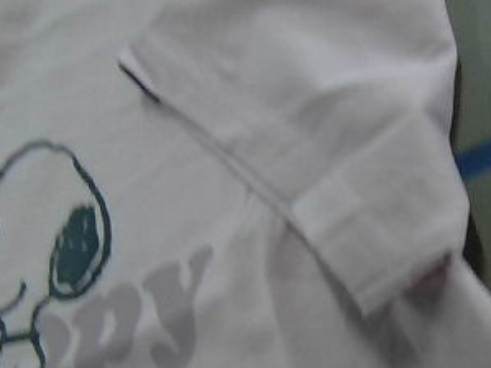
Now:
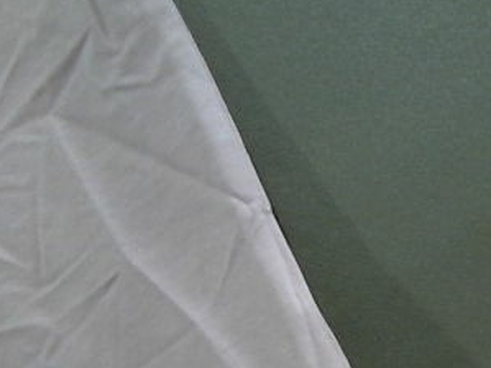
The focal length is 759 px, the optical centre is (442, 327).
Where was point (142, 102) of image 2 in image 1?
out of view
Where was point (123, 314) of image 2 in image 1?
out of view
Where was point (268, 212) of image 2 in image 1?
out of view
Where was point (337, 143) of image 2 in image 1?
out of view
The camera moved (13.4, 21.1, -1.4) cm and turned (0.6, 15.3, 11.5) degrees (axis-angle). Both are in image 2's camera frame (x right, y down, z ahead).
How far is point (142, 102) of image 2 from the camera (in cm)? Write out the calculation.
Match in image 1: out of view, so can't triangulate
Estimated depth ≈ 22.8 cm
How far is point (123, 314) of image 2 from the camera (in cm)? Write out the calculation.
Match in image 1: out of view, so can't triangulate
Estimated depth ≈ 22.1 cm
